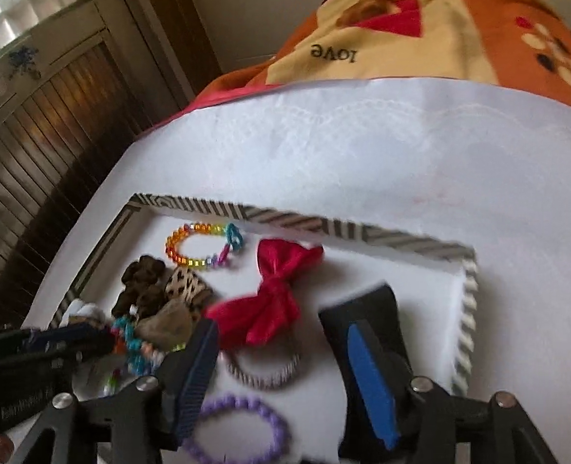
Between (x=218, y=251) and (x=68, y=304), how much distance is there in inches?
6.57

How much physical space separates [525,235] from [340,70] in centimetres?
24.9

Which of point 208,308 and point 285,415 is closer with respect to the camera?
point 285,415

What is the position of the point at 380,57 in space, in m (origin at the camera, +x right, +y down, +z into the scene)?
(0.105, -0.193, 0.277)

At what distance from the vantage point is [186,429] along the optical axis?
69 mm

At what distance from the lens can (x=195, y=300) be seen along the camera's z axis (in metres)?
0.23

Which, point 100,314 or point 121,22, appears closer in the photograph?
point 100,314

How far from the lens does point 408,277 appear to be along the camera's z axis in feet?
0.68

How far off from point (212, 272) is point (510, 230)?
0.26 meters

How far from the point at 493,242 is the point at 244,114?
0.914 feet

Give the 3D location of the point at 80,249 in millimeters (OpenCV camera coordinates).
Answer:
(-268, 19, 323)

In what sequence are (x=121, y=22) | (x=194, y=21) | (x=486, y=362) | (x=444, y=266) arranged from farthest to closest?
(x=194, y=21)
(x=121, y=22)
(x=444, y=266)
(x=486, y=362)

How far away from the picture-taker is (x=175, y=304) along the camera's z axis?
7.86 inches

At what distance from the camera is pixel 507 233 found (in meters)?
0.20

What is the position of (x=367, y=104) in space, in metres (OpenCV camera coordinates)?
(0.079, -0.124, 0.264)

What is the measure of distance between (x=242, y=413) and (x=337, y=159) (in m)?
0.22

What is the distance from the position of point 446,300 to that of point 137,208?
12.35 inches

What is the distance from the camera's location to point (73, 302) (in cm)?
22.9

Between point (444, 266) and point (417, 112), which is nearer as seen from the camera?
point (444, 266)

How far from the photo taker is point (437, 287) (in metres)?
0.20

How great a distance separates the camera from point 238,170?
0.969 feet

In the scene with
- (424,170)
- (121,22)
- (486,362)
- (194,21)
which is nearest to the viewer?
(486,362)

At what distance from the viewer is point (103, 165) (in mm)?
489
